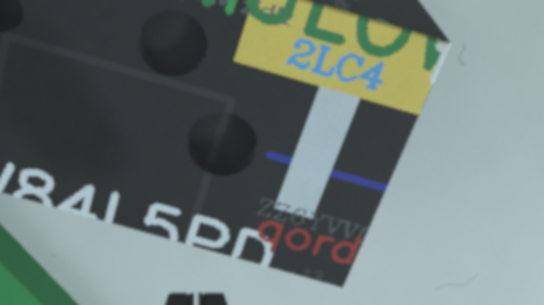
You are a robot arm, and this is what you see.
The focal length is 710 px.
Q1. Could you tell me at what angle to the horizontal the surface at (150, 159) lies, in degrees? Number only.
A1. 0

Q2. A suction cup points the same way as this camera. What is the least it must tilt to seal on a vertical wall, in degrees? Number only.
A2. 63

